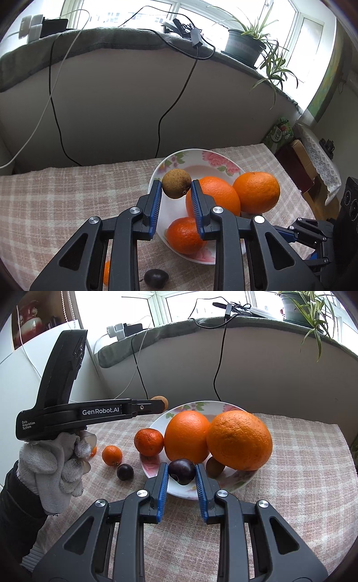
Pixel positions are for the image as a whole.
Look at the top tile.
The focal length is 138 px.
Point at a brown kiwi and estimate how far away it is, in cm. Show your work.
Pixel: (176, 183)
Opposite edges: (165, 193), (187, 172)
Size in pixels = sqrt((187 - 165)^2 + (193 - 172)^2) = 30 px
Physical size ≈ 2.7 cm
Distance from the camera = focal length * physical size / size in pixels = 138 * 2.7 / 30 = 12.4 cm
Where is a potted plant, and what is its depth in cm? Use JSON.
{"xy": [244, 48], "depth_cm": 32.3}
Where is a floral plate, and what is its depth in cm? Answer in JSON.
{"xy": [194, 165], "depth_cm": 22.1}
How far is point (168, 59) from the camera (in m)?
0.23
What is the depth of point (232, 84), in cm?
34.1
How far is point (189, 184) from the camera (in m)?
0.12
